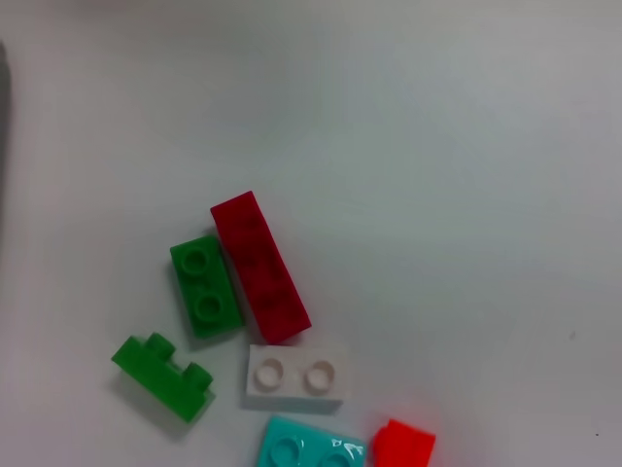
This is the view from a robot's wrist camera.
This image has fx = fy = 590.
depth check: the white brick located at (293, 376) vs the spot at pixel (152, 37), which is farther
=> The spot at pixel (152, 37)
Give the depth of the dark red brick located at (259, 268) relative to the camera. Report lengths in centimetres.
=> 19 cm
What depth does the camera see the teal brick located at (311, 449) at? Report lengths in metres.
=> 0.18 m
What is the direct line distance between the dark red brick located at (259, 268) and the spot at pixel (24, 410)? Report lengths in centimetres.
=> 9 cm
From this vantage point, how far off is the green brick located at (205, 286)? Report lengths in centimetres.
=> 19 cm
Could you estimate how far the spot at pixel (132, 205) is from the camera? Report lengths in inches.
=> 8 in
